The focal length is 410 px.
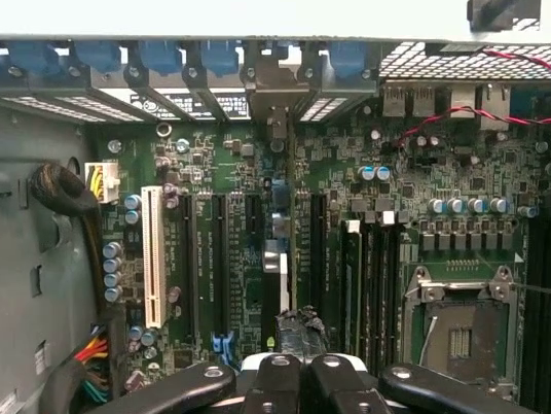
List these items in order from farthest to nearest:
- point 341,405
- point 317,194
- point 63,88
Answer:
point 317,194 → point 63,88 → point 341,405

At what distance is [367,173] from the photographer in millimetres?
248

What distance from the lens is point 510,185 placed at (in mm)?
259

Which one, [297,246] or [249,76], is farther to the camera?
[297,246]

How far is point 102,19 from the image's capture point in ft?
0.327

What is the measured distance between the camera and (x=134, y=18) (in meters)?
0.100

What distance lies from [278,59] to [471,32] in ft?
0.206

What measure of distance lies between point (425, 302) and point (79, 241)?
0.219 meters

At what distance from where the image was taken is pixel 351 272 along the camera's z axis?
246 millimetres

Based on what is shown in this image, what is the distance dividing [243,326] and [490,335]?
0.164m

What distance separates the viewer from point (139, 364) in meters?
0.261

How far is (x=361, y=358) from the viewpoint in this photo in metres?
0.262

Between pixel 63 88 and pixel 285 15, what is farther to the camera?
pixel 63 88

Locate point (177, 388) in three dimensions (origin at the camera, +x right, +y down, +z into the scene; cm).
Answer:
(-2.3, 4.2, 9.3)

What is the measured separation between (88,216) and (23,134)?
0.068 metres

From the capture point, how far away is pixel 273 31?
0.331 ft

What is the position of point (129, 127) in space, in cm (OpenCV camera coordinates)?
(-9.0, -4.9, 24.7)

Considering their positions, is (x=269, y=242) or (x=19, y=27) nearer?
(x=19, y=27)

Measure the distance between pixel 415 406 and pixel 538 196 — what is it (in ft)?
0.729

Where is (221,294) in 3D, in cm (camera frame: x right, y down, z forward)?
(-3.4, 5.5, 25.6)

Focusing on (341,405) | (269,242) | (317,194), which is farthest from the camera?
(317,194)

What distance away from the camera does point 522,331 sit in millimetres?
267

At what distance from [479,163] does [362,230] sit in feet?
0.290
